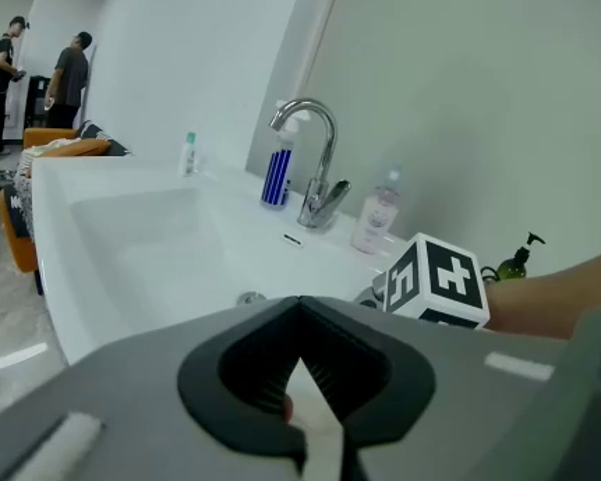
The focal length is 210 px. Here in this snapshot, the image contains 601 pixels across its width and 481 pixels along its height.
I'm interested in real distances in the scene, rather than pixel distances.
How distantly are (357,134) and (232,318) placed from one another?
0.650 metres

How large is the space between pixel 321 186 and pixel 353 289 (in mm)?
221

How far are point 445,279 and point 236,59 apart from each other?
0.770 metres

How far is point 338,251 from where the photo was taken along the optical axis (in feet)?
1.367

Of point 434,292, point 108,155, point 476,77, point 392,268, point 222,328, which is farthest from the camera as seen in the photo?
point 108,155

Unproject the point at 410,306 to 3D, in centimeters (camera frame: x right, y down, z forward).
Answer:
(8.0, 5.0, 14.6)

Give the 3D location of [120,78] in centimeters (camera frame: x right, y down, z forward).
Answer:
(-126.0, -103.8, 89.5)

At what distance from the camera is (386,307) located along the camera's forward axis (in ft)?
0.595

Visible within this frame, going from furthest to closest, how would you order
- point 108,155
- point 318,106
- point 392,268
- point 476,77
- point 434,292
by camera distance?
point 108,155 → point 476,77 → point 318,106 → point 392,268 → point 434,292

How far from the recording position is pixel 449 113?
45.6cm

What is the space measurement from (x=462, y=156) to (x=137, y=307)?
0.827 metres

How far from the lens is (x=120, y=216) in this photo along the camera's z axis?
1.160ft

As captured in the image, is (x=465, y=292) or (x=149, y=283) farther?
(x=149, y=283)

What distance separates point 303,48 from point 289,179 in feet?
1.614

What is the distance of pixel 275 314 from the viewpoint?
0.092 meters

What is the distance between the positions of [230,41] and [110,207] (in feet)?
2.105

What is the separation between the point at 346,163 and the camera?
631 millimetres

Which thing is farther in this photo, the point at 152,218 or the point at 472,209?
the point at 472,209

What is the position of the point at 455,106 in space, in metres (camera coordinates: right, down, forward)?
(0.452, -0.362, 0.442)

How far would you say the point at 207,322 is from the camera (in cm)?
8.3

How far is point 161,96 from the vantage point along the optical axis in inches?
27.92

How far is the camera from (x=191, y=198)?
0.498m

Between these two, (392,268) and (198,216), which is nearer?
(392,268)
